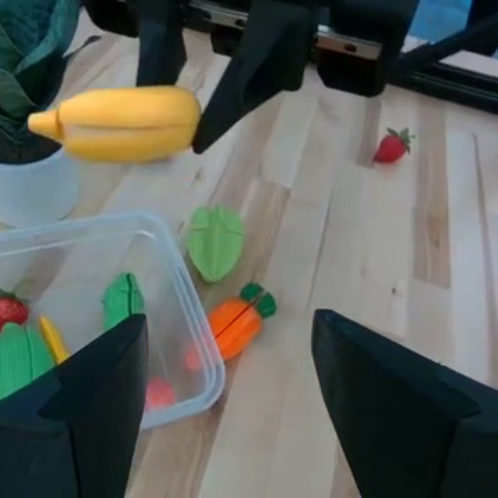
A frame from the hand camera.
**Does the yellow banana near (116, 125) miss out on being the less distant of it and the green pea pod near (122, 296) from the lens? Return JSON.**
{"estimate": "no"}

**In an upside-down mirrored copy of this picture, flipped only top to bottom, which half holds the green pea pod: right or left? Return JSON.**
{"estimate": "left"}

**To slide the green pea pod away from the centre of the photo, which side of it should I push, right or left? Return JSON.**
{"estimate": "right"}

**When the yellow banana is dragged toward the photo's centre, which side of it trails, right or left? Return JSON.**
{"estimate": "left"}

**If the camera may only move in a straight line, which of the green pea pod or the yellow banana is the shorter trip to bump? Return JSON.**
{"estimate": "the yellow banana"}

